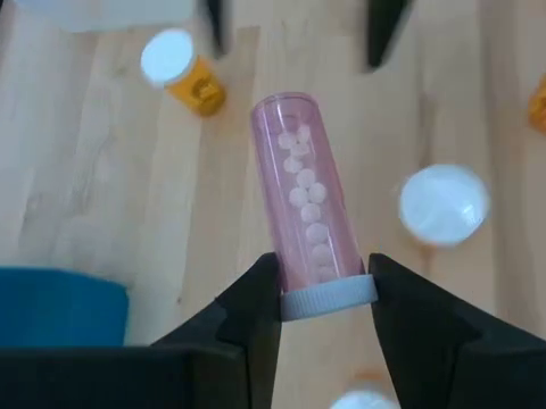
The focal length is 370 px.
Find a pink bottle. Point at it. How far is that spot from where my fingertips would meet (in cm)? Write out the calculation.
Where the fingertips would meet: at (328, 272), depth ≈ 11.0 cm
Pink bottle: at (303, 232), depth ≈ 9.8 cm
Ahead = object depth - fingertip depth = 9.8 - 11.0 = -1.2 cm
Right of the fingertips ≈ -0.8 cm
Down from the fingertips ≈ -1.3 cm
Distance = sqrt(ahead^2 + right^2 + down^2) = sqrt((-1.2)^2 + (-0.8)^2 + (-1.3)^2) = 1.9 cm
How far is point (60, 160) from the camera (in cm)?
36.8
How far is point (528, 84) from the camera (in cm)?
26.9
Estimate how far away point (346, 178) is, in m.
0.288
